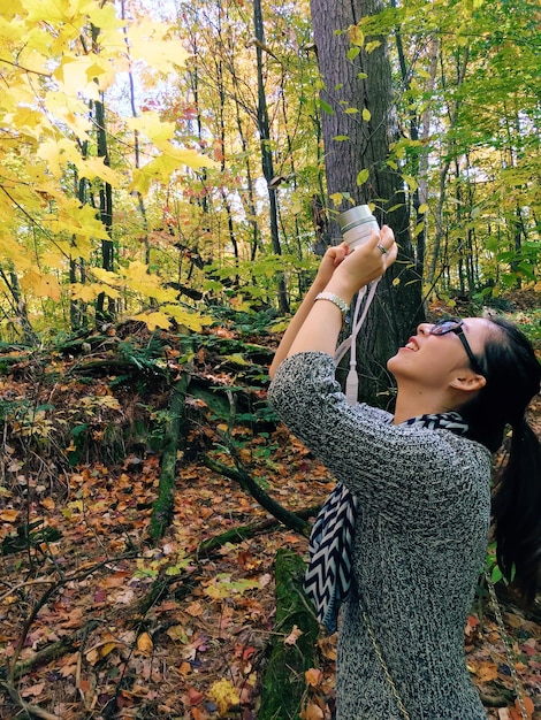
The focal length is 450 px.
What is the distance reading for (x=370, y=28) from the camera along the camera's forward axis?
2.99 metres

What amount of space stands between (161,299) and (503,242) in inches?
97.7

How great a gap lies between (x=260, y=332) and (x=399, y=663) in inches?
219

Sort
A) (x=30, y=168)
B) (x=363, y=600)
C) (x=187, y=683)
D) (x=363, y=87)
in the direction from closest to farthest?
(x=363, y=600) → (x=30, y=168) → (x=187, y=683) → (x=363, y=87)

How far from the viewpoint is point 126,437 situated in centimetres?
509

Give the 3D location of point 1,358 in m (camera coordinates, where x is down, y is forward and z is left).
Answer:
(-0.02, 5.54, 3.30)

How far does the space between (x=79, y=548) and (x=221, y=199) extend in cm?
771

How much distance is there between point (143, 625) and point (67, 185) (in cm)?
886

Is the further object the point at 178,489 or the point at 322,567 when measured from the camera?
the point at 178,489

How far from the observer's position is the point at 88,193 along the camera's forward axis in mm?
11219

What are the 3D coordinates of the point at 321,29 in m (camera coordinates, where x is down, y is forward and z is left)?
(-2.47, 3.37, -0.38)

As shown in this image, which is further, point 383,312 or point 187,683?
point 383,312

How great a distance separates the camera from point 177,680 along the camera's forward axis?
2.61m

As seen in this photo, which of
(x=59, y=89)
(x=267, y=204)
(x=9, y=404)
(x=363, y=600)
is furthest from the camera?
(x=267, y=204)

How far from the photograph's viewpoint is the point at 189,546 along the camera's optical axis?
371 cm

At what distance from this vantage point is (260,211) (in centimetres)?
1110

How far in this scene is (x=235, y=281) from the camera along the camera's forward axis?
8.27m

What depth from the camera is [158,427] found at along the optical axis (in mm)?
5047

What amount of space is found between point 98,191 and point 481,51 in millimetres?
8085

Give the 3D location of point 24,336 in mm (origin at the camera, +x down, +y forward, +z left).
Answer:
(-380, 7289, 3962)

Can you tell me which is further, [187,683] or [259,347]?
[259,347]

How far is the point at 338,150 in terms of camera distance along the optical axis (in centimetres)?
333

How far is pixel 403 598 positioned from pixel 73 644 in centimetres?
260
